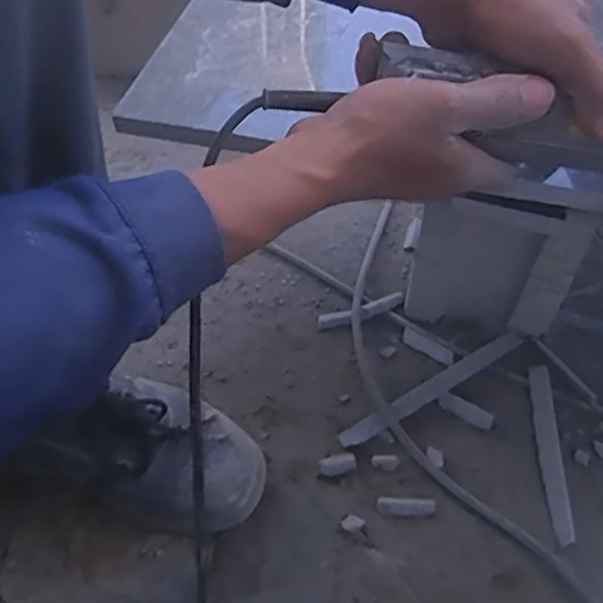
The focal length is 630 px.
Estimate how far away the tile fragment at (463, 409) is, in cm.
59.3
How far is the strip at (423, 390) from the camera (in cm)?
60.2
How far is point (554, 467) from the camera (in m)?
0.566
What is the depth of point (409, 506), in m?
0.545
